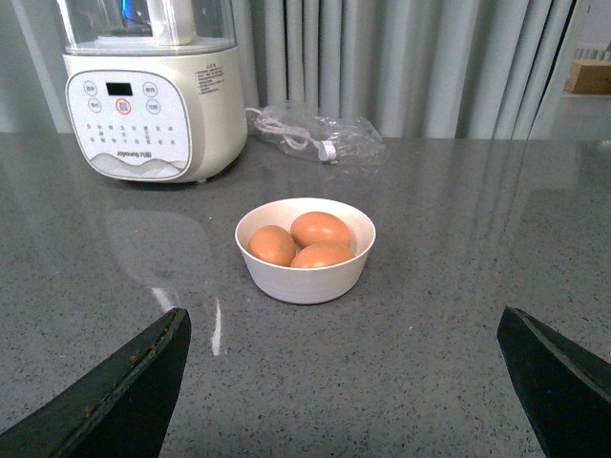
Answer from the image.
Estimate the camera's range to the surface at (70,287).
The camera is 0.330 m from the surface at (70,287).
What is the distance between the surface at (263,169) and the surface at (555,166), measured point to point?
Somewhere around 0.450 m.
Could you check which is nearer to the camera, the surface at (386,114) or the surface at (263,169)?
The surface at (263,169) is nearer.
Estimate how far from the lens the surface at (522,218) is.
0.437 m.
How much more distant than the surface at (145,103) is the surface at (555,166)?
The surface at (555,166) is 0.150 m farther back.
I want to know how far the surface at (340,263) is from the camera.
Somewhere near 0.279 m.
